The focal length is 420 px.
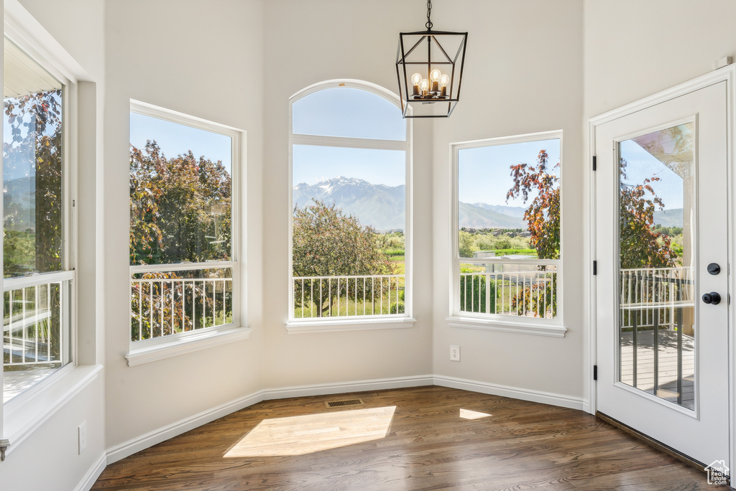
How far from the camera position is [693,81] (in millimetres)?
2340

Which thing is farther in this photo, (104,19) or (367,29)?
(367,29)

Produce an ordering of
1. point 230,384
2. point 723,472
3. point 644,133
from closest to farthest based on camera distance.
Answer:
1. point 723,472
2. point 644,133
3. point 230,384

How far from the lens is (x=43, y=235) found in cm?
199

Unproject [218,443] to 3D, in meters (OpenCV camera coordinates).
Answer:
(-0.94, 1.25, 2.69)

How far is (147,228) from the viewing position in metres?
2.72

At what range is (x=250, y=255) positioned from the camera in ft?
10.7

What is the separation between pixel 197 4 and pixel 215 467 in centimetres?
294

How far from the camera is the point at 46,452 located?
5.90ft

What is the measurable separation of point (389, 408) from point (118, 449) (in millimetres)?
1794

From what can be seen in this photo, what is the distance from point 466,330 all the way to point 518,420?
32.7 inches

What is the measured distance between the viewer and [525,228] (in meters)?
3.47

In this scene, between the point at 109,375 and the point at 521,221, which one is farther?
the point at 521,221

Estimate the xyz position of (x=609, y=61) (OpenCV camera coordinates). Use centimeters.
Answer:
(167, -128, 294)

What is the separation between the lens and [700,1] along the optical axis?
230 cm

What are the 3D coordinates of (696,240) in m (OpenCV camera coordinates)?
(1.83, -0.03, 2.36)

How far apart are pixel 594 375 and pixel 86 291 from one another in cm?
335

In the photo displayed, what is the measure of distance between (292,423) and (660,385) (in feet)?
7.81

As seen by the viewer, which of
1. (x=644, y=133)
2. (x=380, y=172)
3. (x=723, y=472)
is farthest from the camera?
(x=380, y=172)

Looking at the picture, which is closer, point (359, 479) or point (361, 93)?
point (359, 479)

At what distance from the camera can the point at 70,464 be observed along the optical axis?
200cm

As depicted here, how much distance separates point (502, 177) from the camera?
11.7 feet

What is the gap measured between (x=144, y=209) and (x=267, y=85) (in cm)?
138
